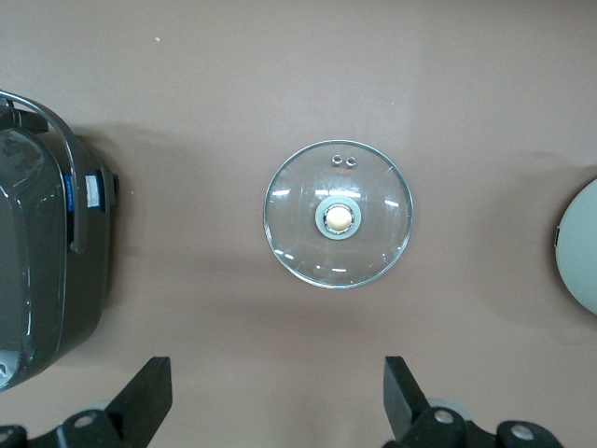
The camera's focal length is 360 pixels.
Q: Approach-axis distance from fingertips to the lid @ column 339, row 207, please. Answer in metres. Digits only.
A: 0.374
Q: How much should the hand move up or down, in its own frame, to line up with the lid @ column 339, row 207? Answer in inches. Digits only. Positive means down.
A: -2.3
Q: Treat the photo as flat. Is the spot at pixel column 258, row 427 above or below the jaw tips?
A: below
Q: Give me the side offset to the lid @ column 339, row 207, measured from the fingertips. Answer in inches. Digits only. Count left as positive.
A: -2.6
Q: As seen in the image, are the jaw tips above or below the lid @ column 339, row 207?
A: below
